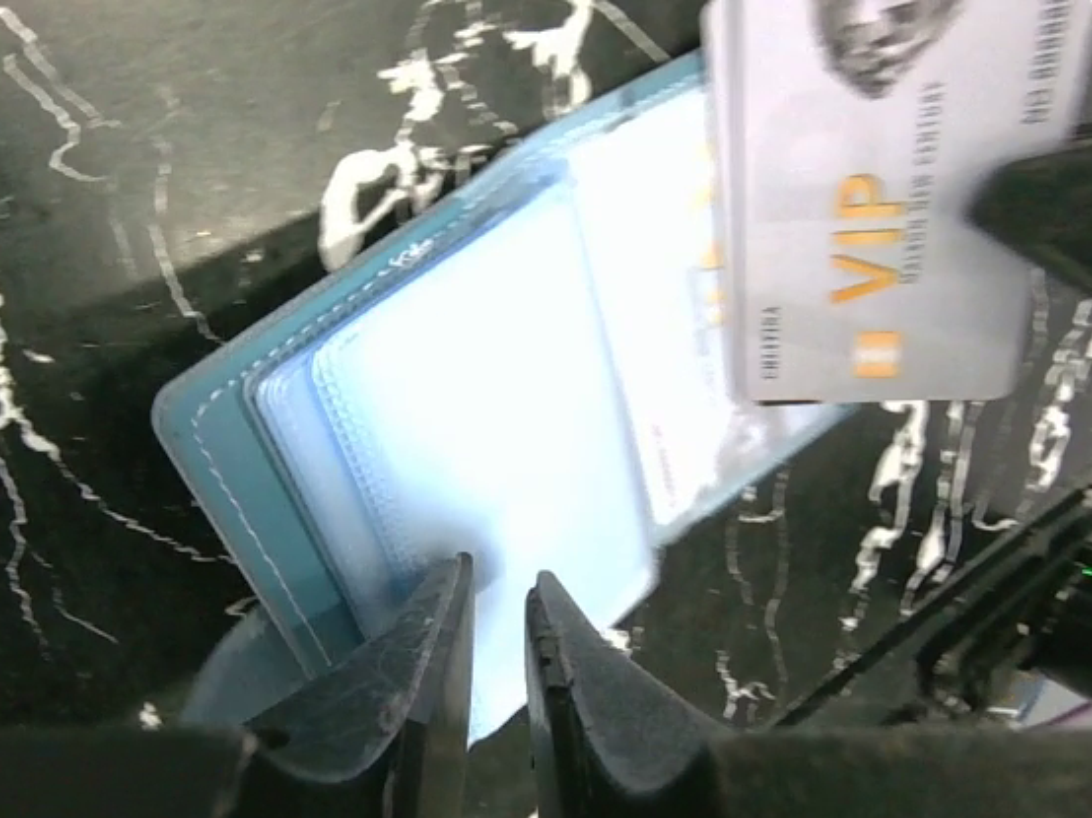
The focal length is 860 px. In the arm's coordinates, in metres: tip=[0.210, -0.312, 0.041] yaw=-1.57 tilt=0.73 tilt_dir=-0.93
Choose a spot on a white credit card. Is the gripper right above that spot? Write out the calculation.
White credit card: pixel (895, 93)
Going straight down, the gripper lands at: (476, 569)
Offset right in the image ≈ 0.079 m
Offset up in the image ≈ 0.077 m
Image right, in the arm's axes = (cos(yaw), sin(yaw)) = (cos(-1.57), sin(-1.57)) = (0.001, -1.000)
Image up, in the arm's axes = (-sin(yaw), cos(yaw)) = (1.000, 0.001)
Move = offset right * image right + offset up * image up = 0.079 * (0.001, -1.000) + 0.077 * (1.000, 0.001) = (0.077, -0.079) m
New position = tip + move = (0.210, -0.312) + (0.077, -0.079) = (0.287, -0.391) m
Distance to move = sqrt(0.077^2 + (-0.079)^2) = 0.110 m
Lined up (within 0.02 m)? 0.110 >= 0.02, so no
